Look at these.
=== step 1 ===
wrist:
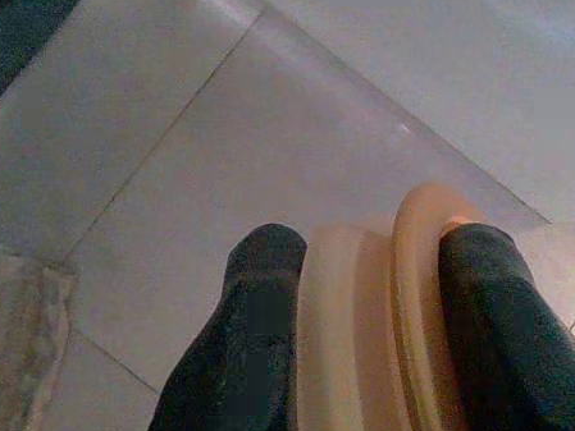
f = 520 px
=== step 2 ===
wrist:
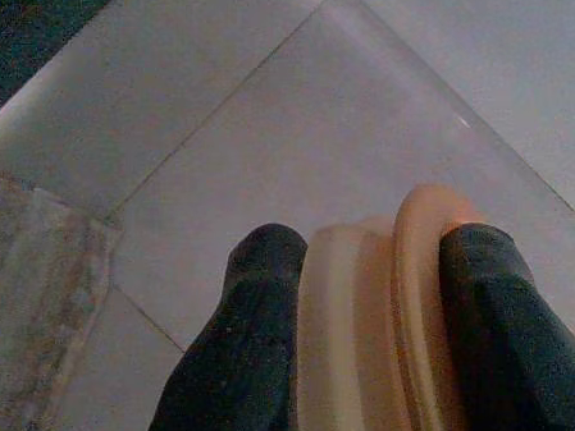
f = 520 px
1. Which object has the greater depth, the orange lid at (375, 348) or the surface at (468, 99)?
I think the surface at (468, 99).
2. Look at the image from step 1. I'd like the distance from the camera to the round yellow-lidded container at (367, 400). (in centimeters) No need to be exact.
6 centimeters or so.
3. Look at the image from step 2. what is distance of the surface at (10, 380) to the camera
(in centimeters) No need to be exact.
That's 69 centimeters.
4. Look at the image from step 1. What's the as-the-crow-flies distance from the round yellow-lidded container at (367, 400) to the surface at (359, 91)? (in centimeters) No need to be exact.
Looks like 67 centimeters.
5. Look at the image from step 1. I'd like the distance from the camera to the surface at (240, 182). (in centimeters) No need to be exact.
71 centimeters from the camera.
